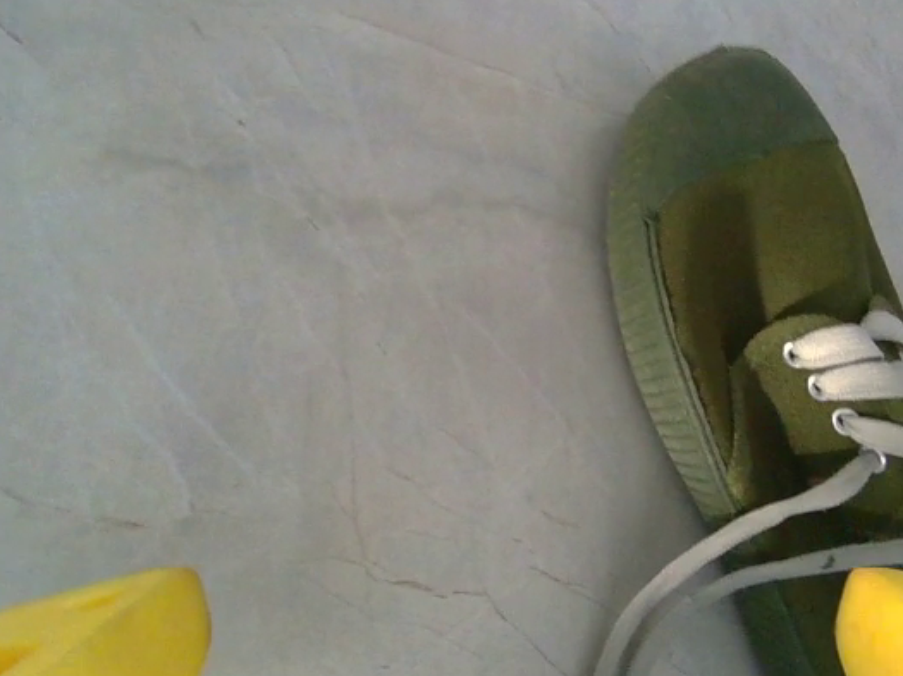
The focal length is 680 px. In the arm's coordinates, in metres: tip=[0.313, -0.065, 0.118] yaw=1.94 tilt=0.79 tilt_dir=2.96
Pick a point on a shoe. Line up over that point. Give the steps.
Shoe: at (786, 382)
Going straight down, the gripper lands at: (347, 548)
Offset right in the picture ≈ 0.111 m
Offset up in the picture ≈ 0.045 m
Picture right, in the arm's axes = (cos(yaw), sin(yaw)) = (cos(1.94), sin(1.94)) = (-0.361, 0.933)
Picture up, in the arm's axes = (-sin(yaw), cos(yaw)) = (-0.933, -0.361)
Move = offset right × picture right + offset up × picture up = 0.111 × (-0.361, 0.933) + 0.045 × (-0.933, -0.361) = (-0.082, 0.087) m
New position = tip + move = (0.313, -0.065) + (-0.082, 0.087) = (0.231, 0.022) m
Length of the move = √((-0.082)² + 0.087²) = 0.120 m
Lined up before the move (within 0.02 m)? 0.120 ≥ 0.02, so no
